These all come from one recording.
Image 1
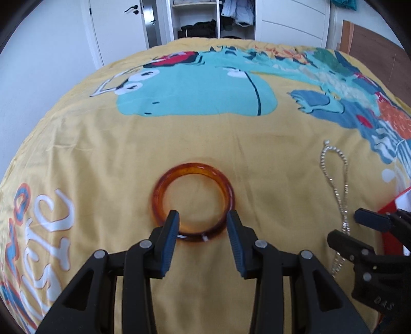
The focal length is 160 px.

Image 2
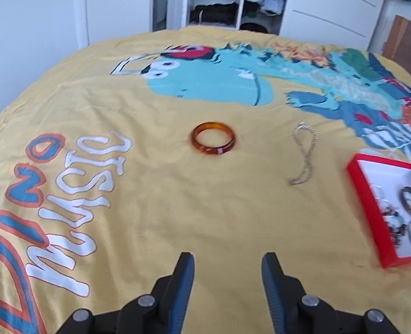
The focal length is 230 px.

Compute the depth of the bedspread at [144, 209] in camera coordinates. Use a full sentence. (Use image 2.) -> The bedspread at [144, 209] sits 28.2 cm from the camera.
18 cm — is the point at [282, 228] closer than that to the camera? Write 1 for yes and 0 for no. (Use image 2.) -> 0
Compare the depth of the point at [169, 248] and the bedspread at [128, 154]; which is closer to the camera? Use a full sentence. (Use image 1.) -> In the depth comparison of the point at [169, 248] and the bedspread at [128, 154], the closer one is the point at [169, 248].
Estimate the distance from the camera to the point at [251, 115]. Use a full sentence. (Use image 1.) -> Seen from the camera, the point at [251, 115] lies at a depth of 20.8 cm.
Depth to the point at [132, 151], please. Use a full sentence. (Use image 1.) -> The point at [132, 151] is at a depth of 18.0 cm.
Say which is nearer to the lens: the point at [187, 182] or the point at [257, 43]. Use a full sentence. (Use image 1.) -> Comparing the point at [187, 182] with the point at [257, 43], the nearer to the camera is the point at [187, 182].
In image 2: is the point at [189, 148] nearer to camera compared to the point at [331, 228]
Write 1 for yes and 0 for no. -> 0
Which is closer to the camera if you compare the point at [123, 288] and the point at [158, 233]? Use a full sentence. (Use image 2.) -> Depth-wise, of the point at [123, 288] and the point at [158, 233], the nearer is the point at [123, 288].
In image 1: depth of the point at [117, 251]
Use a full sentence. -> The distance between the lens and the point at [117, 251] is 11.7 cm.
